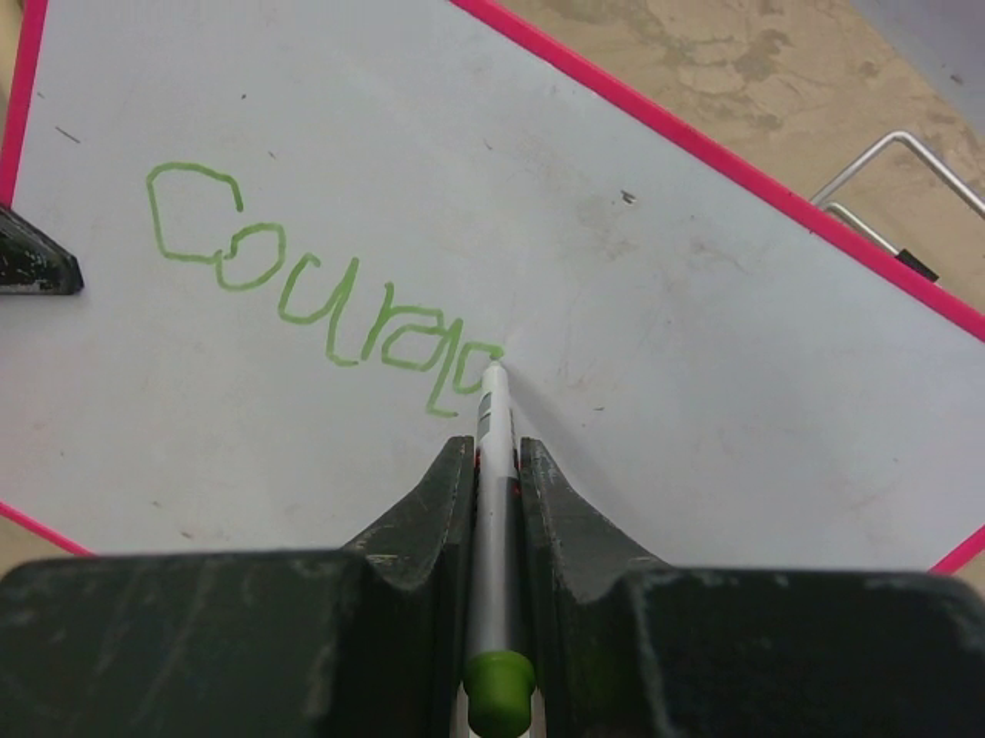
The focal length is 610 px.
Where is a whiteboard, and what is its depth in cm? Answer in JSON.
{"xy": [323, 206], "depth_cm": 19.5}
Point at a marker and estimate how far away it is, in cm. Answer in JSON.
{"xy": [497, 680], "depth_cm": 7.7}
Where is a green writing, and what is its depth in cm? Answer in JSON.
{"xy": [419, 322], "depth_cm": 20.4}
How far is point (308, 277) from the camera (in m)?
0.205
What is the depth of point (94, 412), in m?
0.241
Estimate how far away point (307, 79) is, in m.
0.180
